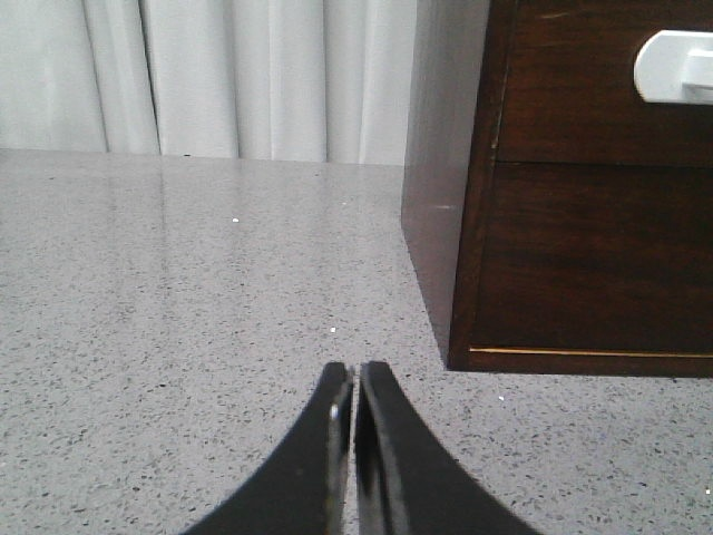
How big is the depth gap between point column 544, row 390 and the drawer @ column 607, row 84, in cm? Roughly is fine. 4 cm
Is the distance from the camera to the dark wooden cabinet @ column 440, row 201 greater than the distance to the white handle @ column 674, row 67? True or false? True
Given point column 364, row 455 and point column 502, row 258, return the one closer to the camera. Point column 364, row 455
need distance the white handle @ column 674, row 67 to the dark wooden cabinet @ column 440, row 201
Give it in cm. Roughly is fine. 13 cm
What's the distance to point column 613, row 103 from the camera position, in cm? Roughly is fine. 25 cm
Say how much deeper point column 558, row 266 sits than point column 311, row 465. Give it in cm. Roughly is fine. 20 cm
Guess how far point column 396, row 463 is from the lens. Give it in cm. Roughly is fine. 8 cm
